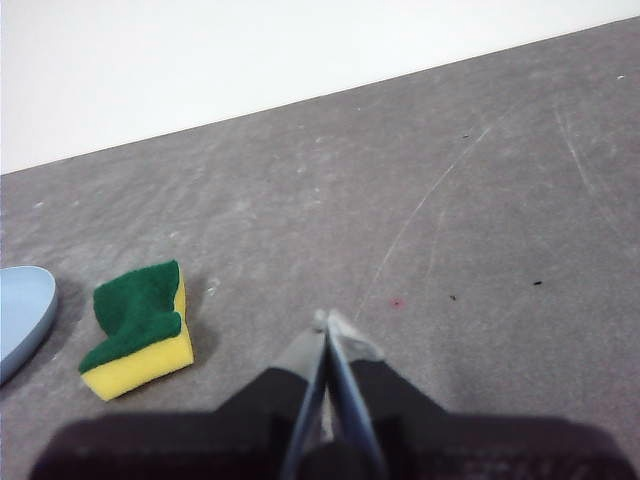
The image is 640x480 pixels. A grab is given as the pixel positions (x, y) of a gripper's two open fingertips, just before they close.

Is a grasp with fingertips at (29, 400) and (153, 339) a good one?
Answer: No

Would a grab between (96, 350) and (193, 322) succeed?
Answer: Yes

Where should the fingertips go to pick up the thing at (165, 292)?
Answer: [[90, 348], [205, 301]]

